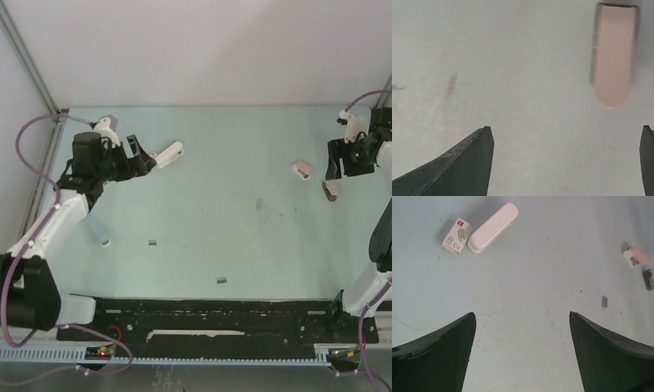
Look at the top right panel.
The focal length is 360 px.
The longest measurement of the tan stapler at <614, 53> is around 6.3 centimeters.
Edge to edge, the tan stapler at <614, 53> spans 2.5 centimeters.
